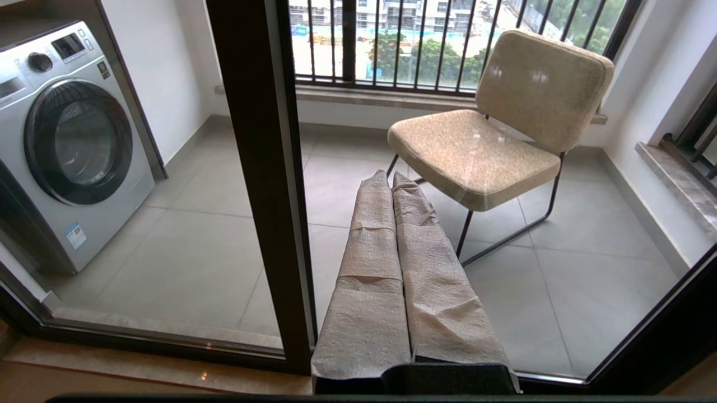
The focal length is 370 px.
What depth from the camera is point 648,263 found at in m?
1.462

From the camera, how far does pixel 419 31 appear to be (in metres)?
1.813

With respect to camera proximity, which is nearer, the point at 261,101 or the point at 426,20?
the point at 261,101

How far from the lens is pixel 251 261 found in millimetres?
1488

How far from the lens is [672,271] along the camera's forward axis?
1.433m

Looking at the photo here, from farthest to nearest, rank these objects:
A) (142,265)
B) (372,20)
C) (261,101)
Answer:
(372,20) > (142,265) > (261,101)

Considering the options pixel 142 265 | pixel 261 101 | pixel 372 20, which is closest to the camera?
pixel 261 101

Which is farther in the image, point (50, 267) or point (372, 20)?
point (372, 20)

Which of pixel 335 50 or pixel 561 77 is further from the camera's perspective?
pixel 335 50

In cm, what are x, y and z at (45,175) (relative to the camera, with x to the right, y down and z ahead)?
(-98.4, -12.0, 111.9)

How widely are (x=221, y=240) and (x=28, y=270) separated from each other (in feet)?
2.044

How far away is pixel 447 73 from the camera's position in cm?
191.4

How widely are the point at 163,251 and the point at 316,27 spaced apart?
1.334 m

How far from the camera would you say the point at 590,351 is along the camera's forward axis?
1.211m

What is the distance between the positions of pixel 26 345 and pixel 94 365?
0.850 ft

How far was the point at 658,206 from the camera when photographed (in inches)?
60.87

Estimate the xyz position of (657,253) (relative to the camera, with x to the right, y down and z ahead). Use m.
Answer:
(1.234, 0.167, 1.497)

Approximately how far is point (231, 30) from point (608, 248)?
1644 mm

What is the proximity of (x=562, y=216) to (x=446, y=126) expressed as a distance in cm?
68.0

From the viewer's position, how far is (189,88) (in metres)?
1.962

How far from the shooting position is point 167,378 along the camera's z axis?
3.716ft

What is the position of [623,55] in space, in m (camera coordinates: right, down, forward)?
(1.279, -0.772, 1.742)

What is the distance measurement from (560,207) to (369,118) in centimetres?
108.3
